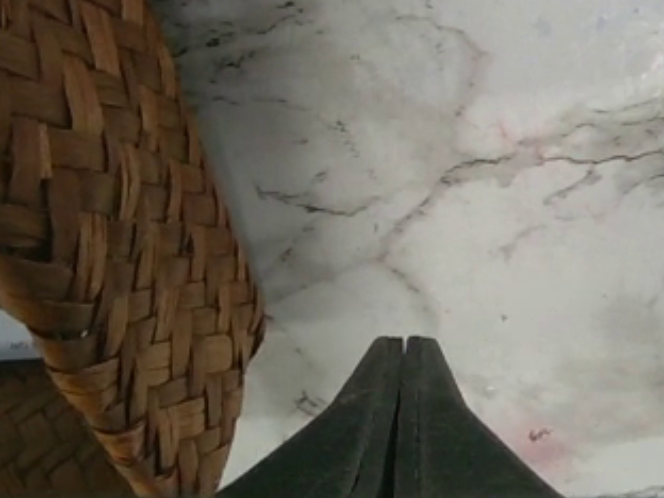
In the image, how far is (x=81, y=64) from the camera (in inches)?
6.03

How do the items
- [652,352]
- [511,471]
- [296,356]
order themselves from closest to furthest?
[511,471]
[652,352]
[296,356]

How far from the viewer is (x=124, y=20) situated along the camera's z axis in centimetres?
17.1

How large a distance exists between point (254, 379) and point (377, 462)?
6.85 inches

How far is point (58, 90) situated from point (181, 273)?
0.054 meters

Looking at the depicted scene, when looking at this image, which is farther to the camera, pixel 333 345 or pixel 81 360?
pixel 333 345

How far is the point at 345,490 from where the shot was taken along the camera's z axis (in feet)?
0.265

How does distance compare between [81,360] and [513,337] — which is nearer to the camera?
[81,360]

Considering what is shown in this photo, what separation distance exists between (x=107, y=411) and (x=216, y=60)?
0.096 m

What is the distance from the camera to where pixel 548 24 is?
19.1 centimetres

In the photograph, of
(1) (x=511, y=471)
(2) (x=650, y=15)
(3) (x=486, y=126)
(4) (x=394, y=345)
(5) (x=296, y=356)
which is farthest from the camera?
(5) (x=296, y=356)

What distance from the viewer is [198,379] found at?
19.3 centimetres

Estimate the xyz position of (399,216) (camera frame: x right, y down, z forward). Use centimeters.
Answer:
(1.8, -0.9, 22.3)

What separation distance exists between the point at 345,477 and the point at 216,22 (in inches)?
5.81

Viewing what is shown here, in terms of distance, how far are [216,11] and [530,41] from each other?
0.076m

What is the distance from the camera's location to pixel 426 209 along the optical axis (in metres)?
0.220

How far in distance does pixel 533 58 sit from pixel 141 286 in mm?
103

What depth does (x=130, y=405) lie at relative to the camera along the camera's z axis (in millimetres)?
162

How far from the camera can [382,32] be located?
0.200 m

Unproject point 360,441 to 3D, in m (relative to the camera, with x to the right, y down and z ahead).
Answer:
(0.003, 0.022, 0.094)

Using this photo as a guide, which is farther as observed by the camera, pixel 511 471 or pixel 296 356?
pixel 296 356

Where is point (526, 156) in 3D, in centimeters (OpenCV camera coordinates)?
(4.9, -2.3, 20.8)

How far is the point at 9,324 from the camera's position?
255 mm
